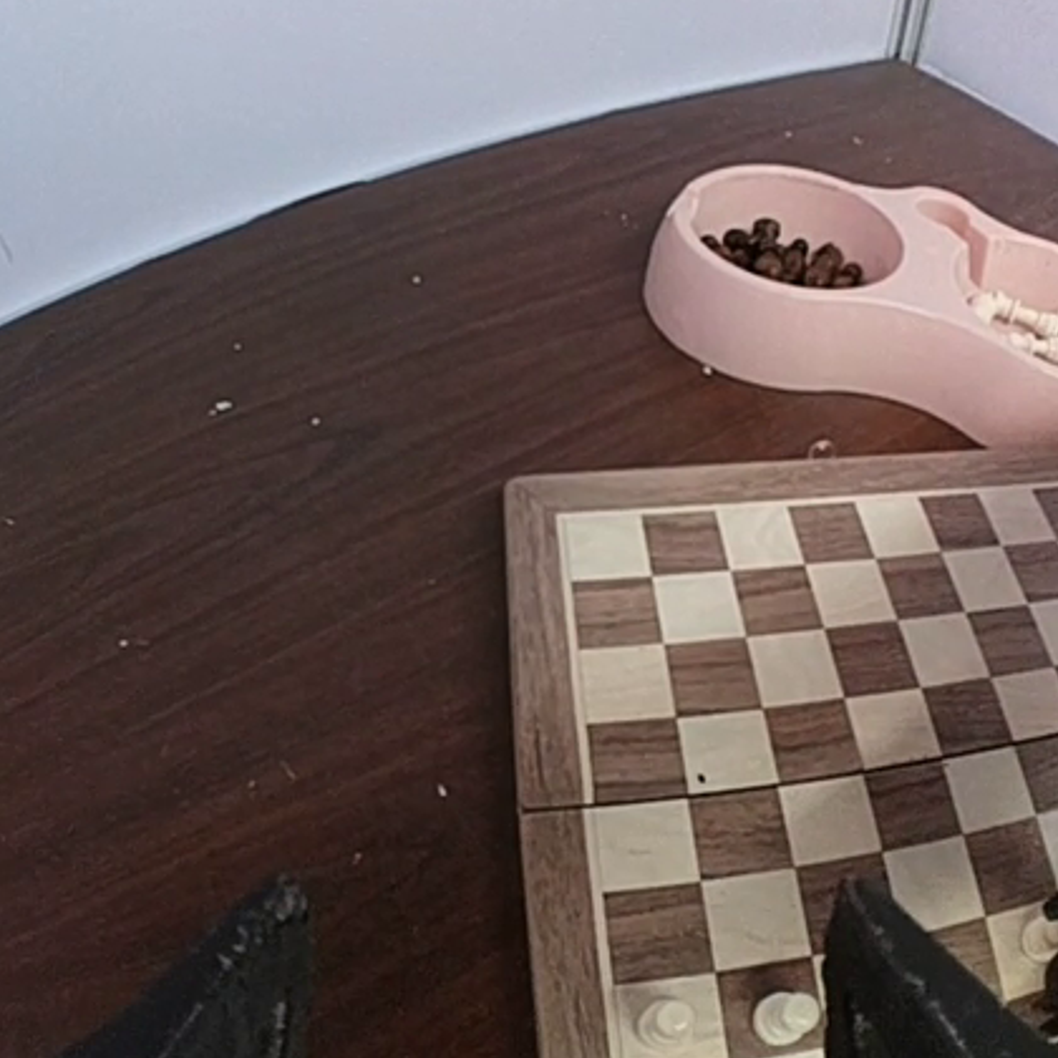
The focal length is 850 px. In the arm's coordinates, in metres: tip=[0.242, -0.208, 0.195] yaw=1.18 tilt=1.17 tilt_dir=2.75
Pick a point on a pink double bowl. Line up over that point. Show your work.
Pink double bowl: pixel (900, 336)
Going straight down, the gripper lands at: (561, 1043)
Error right in the image ≈ 0.166 m
Error up in the image ≈ 0.303 m
Image right, in the arm's axes = (cos(yaw), sin(yaw)) = (cos(1.18), sin(1.18)) = (0.381, 0.925)
Image up, in the arm's axes = (-sin(yaw), cos(yaw)) = (-0.925, 0.381)
Move = error right · image right + error up · image up = 0.166 · (0.381, 0.925) + 0.303 · (-0.925, 0.381) = (-0.217, 0.269) m
New position = tip + move = (0.242, -0.208) + (-0.217, 0.269) = (0.025, 0.061) m
Distance to move = √((-0.217)² + 0.269²) = 0.346 m
Lined up before the move (within 0.02 m)? 0.346 ≥ 0.02, so no
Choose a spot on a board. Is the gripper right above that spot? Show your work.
Board: pixel (910, 673)
Going straight down, the gripper lands at: (561, 1043)
Error right in the image ≈ 0.127 m
Error up in the image ≈ 0.124 m
Image right, in the arm's axes = (cos(yaw), sin(yaw)) = (cos(1.18), sin(1.18)) = (0.381, 0.925)
Image up, in the arm's axes = (-sin(yaw), cos(yaw)) = (-0.925, 0.381)
Move = error right · image right + error up · image up = 0.127 · (0.381, 0.925) + 0.124 · (-0.925, 0.381) = (-0.066, 0.165) m
New position = tip + move = (0.242, -0.208) + (-0.066, 0.165) = (0.176, -0.043) m
Distance to move = √((-0.066)² + 0.165²) = 0.178 m
Lined up (within 0.02 m)? 0.178 ≥ 0.02, so no
